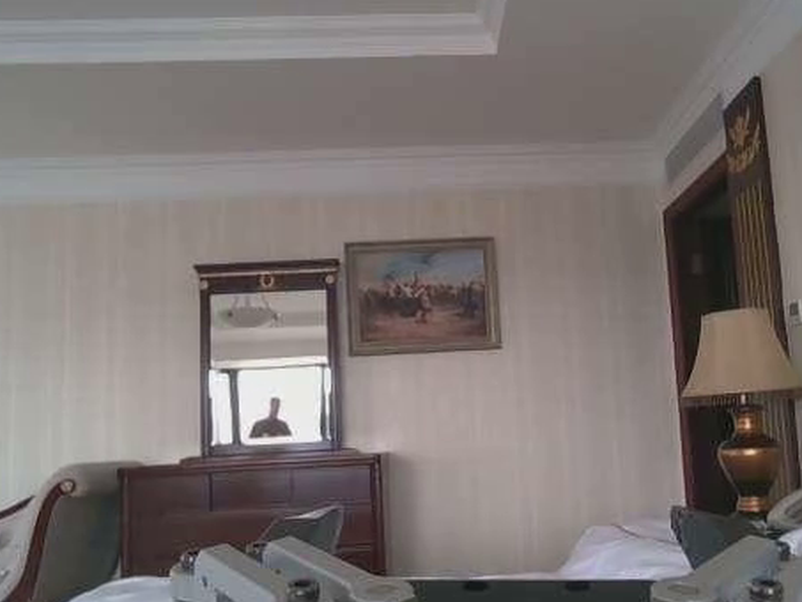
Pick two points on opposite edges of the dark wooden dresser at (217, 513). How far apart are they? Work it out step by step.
Real span: about 113.2 cm
Edges: (122, 514), (381, 512)
Apparent span = sqrt((381 - 122)^2 + (514 - 512)^2) = 259 px
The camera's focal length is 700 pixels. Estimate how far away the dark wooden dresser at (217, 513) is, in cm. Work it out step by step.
Depth = focal length * real span / apparent span = 700 * 113.2 / 259 = 305.9 cm
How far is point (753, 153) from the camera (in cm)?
271.1
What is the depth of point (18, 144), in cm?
339.6
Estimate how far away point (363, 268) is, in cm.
369.7
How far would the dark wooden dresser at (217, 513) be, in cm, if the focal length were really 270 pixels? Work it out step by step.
Depth = focal length * real span / apparent span = 270 * 113.2 / 259 = 118.0 cm
